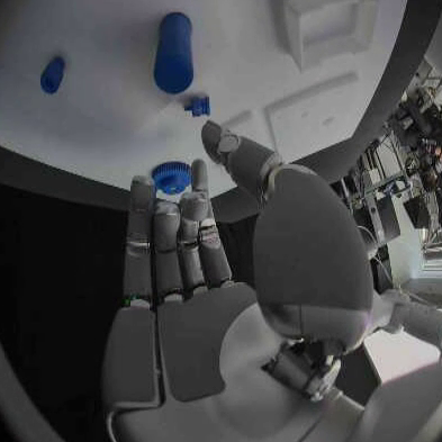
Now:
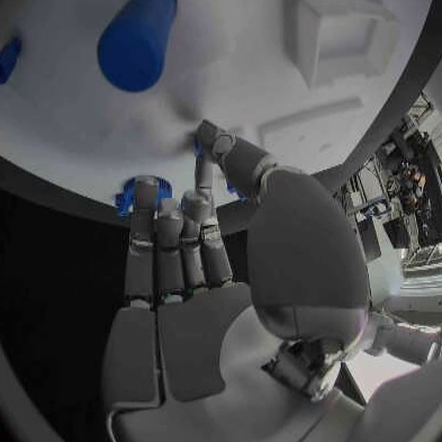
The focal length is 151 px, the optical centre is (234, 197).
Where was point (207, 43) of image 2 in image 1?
[215, 48]
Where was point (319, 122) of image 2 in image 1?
[318, 98]
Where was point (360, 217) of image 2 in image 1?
[379, 195]
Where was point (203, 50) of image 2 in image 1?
[212, 53]
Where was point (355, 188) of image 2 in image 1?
[373, 165]
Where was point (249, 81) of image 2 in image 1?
[251, 72]
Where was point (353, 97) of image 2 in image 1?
[349, 72]
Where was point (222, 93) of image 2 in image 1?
[230, 84]
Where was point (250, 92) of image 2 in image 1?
[253, 80]
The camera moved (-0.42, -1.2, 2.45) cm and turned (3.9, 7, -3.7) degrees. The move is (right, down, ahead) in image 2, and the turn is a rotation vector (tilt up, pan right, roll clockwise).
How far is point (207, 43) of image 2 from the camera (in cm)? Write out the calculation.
Match in image 1: (215, 48)
Lens distortion: too large to triangulate
Estimated depth ≈ 6.2 cm
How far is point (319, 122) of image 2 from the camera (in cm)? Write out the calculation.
Match in image 1: (318, 98)
Lens distortion: too large to triangulate
Estimated depth ≈ 12.6 cm
